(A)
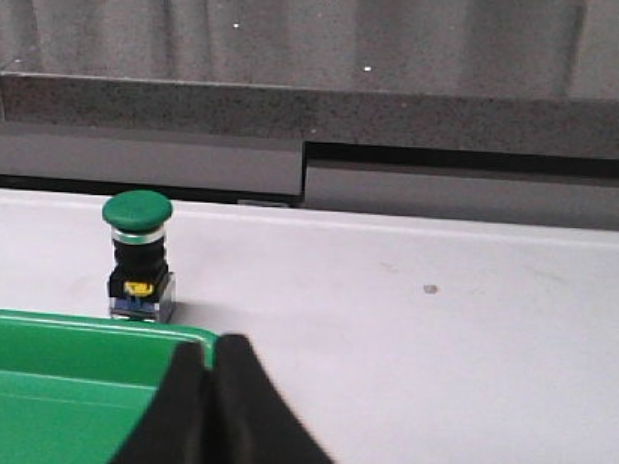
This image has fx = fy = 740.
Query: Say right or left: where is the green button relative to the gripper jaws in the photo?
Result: Left.
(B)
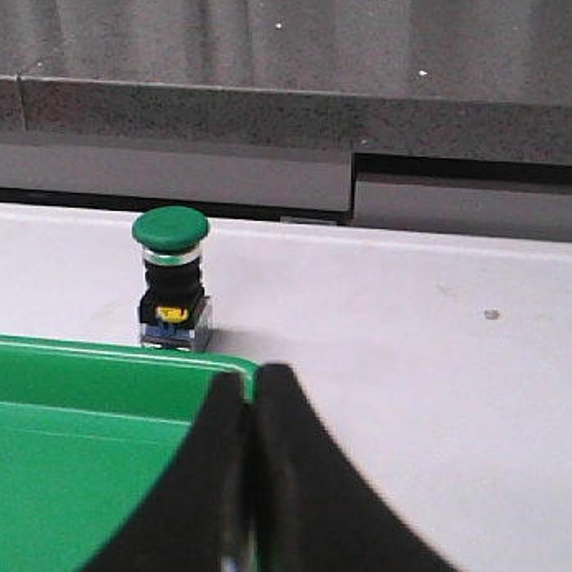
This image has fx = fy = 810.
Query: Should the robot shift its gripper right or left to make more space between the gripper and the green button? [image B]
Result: Right.
